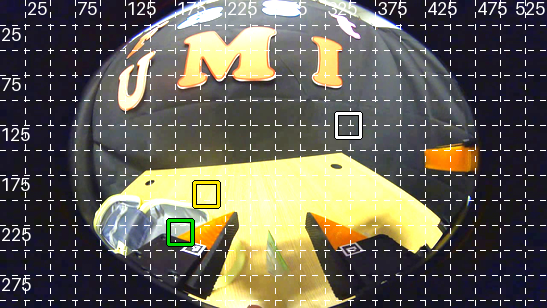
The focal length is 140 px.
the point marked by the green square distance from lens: 228 mm.
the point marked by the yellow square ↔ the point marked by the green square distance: 185 mm.
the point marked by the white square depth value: 608 mm.
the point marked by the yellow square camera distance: 399 mm.
